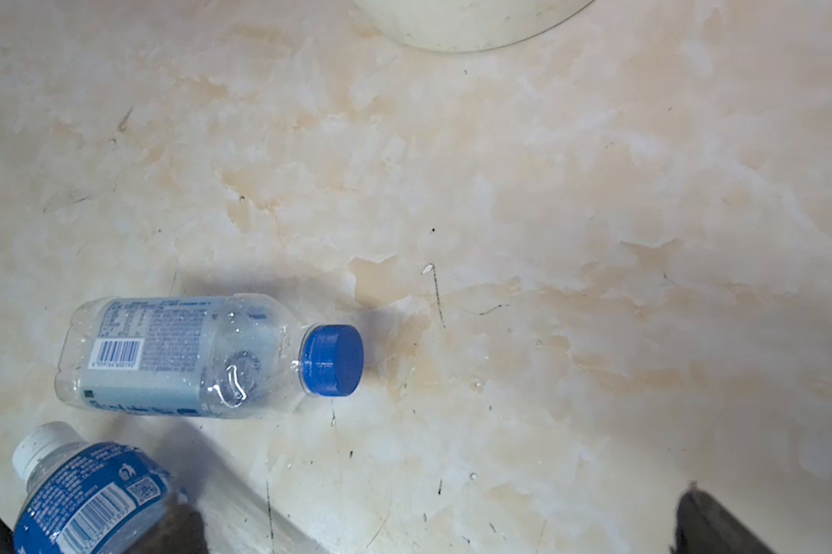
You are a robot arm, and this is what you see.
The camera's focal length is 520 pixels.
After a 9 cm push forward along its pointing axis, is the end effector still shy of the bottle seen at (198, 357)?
Yep.
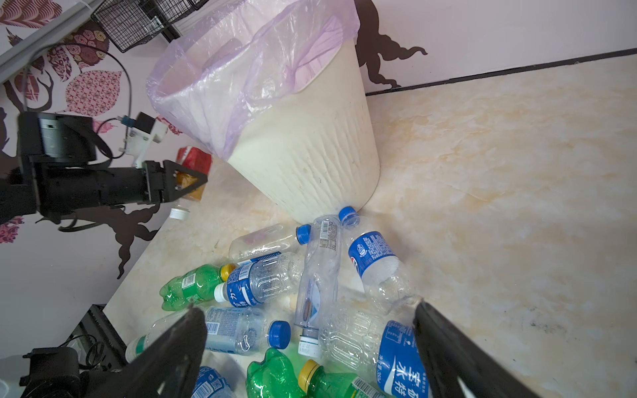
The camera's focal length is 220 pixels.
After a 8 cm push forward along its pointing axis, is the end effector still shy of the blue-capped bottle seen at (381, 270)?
Yep.
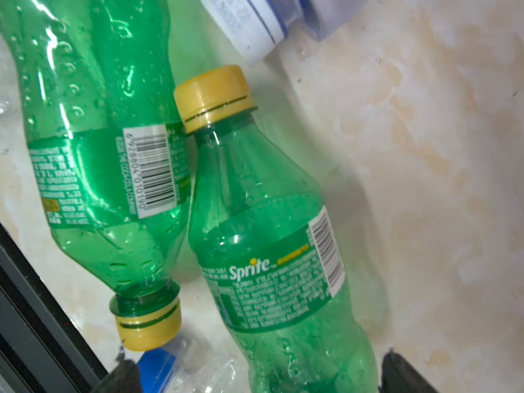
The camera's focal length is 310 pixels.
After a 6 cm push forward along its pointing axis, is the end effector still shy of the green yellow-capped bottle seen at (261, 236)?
Nope.
